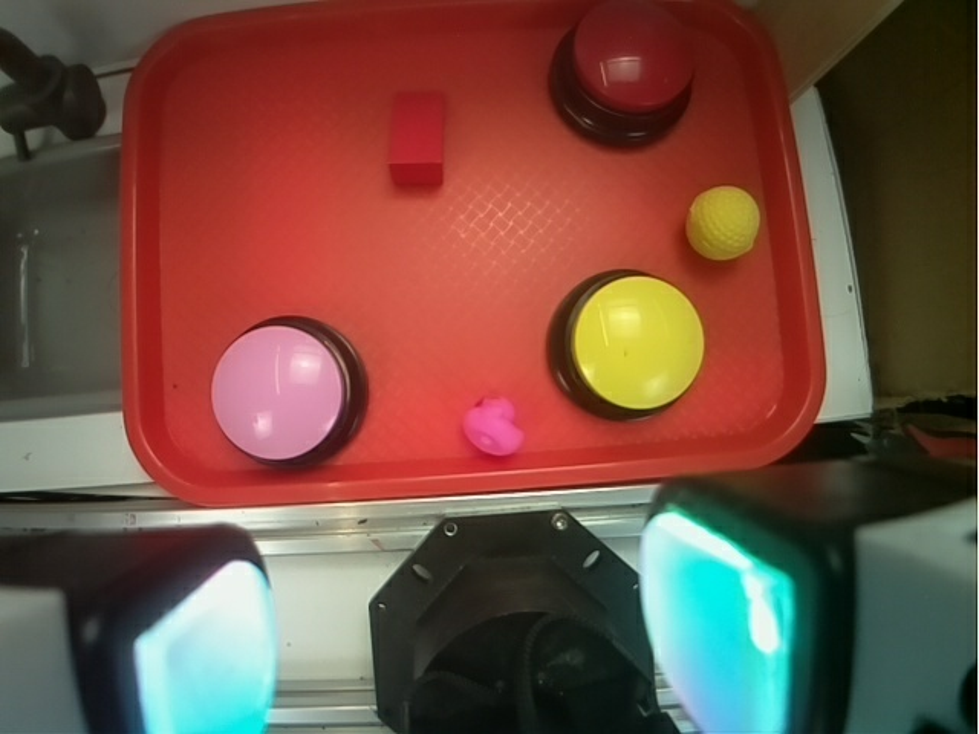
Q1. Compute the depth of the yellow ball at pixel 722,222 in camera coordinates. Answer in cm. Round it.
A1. 26

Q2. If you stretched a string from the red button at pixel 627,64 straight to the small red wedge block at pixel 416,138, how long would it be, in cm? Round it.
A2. 12

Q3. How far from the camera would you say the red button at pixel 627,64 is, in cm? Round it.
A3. 26

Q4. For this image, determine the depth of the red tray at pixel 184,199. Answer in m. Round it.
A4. 0.30

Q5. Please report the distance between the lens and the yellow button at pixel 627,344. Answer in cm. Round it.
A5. 26

